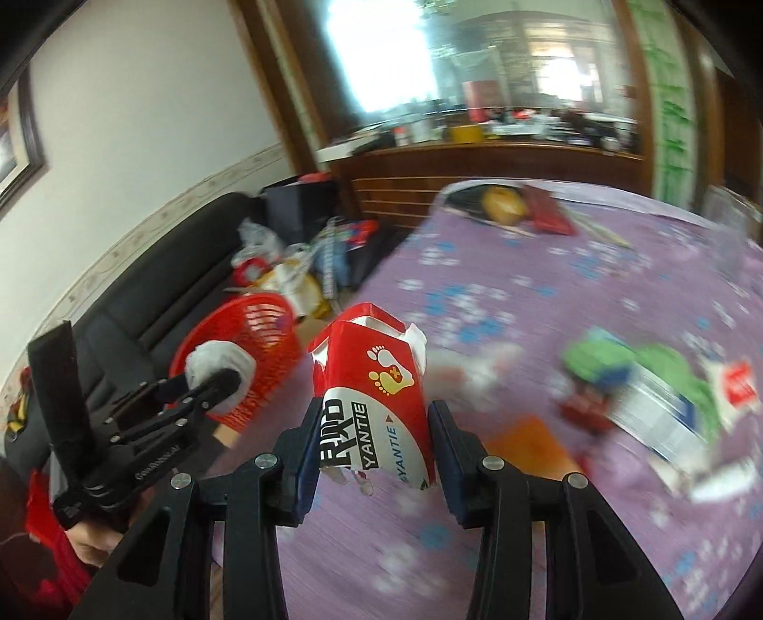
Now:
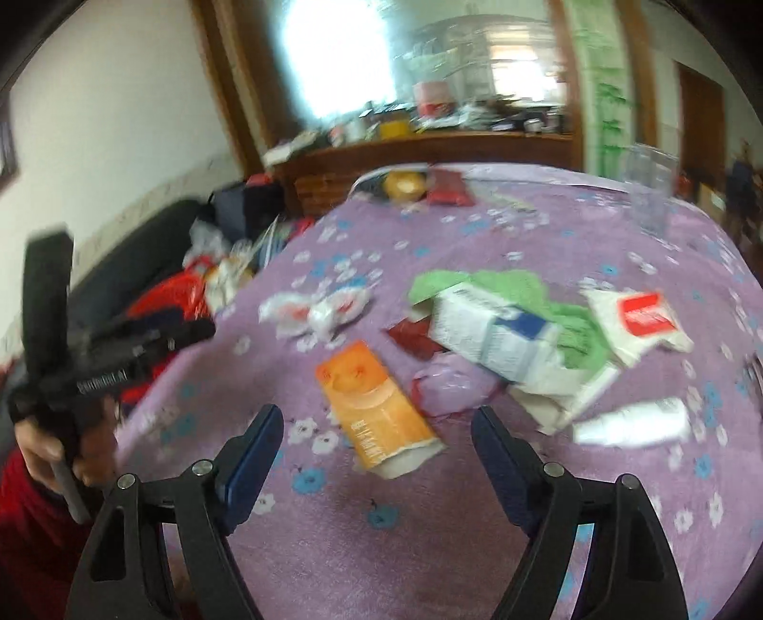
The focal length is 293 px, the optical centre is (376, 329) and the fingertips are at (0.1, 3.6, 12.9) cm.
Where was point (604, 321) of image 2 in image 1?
[715, 393]
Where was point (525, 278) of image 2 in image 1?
[673, 356]
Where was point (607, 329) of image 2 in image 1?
[717, 401]
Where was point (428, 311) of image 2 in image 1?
[598, 387]
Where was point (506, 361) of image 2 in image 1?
[669, 446]
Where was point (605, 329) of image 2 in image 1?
[716, 401]
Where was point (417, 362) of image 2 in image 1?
[583, 433]
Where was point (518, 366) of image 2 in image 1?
[675, 448]
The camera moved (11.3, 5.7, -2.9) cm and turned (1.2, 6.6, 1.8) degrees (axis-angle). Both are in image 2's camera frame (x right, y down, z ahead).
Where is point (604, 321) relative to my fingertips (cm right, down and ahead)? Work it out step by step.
Match in image 1: (715, 393)
Lens distortion: too large to triangulate
Depth ~ 17.8 cm
Right of the camera ~ 17.9 cm
Down from the camera ~ -0.7 cm
Offset = (right, down, depth) - fingertips = (17.9, -0.7, 17.8) - (0.1, 3.6, 12.9) = (17.8, -4.3, 4.9) cm
Between the fingers? no
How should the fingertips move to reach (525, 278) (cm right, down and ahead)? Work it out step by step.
Match in image 1: (673, 356)
Lens distortion: too large to triangulate
Depth ~ 18.9 cm
Right of the camera ~ 10.7 cm
Down from the camera ~ -3.7 cm
Offset = (right, down, depth) - fingertips = (10.7, -3.7, 18.9) - (0.1, 3.6, 12.9) = (10.6, -7.3, 6.0) cm
Between the fingers? no
